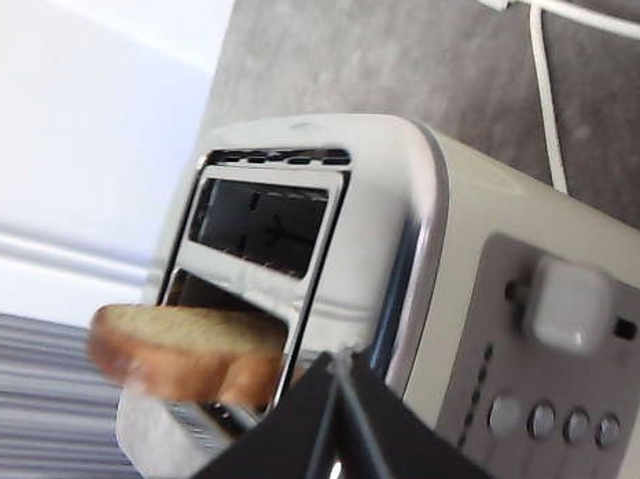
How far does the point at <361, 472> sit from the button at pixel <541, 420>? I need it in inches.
about 5.9 in
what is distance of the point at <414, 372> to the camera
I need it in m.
about 0.192 m
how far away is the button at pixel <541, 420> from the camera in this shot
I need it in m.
about 0.224 m
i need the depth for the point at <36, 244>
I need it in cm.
about 147.7 cm
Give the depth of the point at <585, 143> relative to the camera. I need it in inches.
about 14.4 in
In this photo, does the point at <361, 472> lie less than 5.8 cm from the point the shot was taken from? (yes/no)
no
